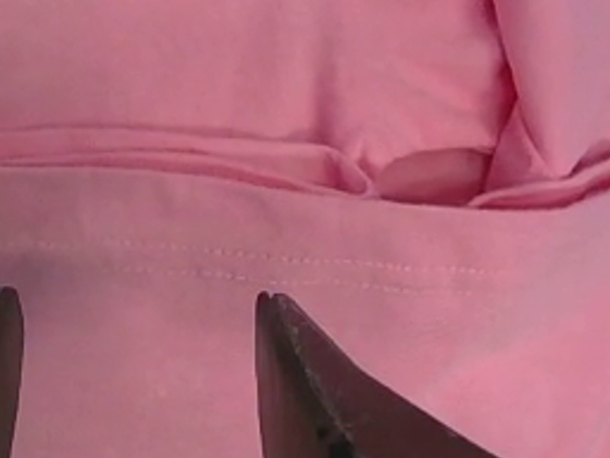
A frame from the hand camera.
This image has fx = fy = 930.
Tell me the distance between the camera and the point at (x=520, y=308). (Unit: inches) A rough figure will do.
Answer: The camera is 10 inches from the point at (x=520, y=308).
is the camera less than 20 inches away from the point at (x=461, y=378)
Yes or no?
Answer: yes
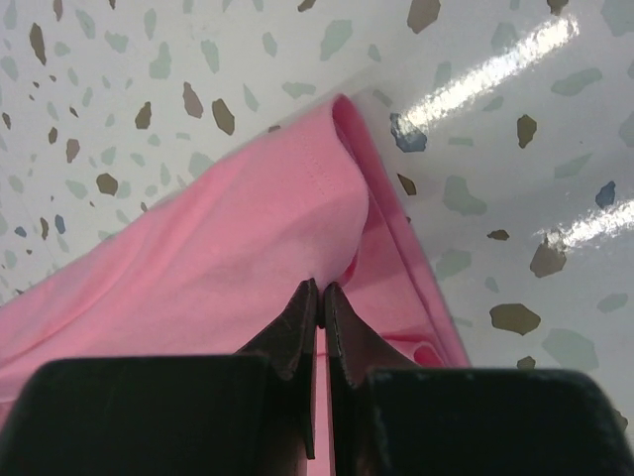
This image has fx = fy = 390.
Tell me the distance between the camera and the point at (x=163, y=304). (Unit: inches) A rough figure will do.
Answer: The camera is 10 inches from the point at (x=163, y=304).
is the camera less than 5.8 inches away from the point at (x=11, y=327)
Yes or no?
Answer: no
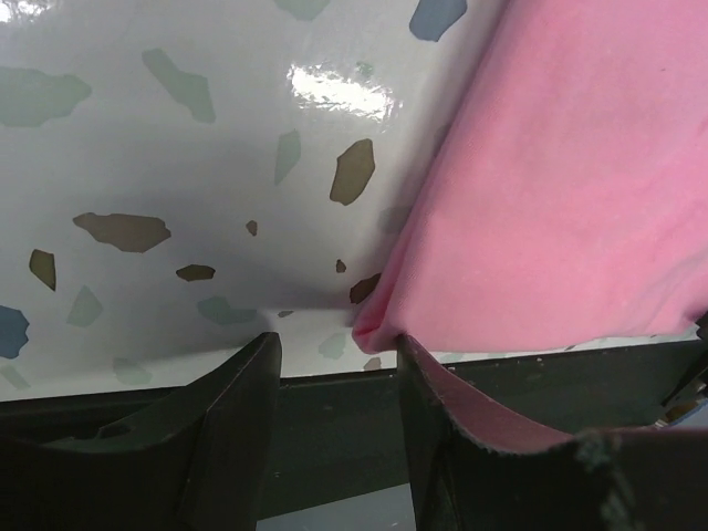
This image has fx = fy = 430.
Tell me the distance between the camera and the point at (x=52, y=51). (Unit: inches) A rough figure will do.
Answer: The camera is 3 inches from the point at (x=52, y=51).
is the camera less than 7 inches away from the point at (x=364, y=142)
Yes or no?
Answer: yes
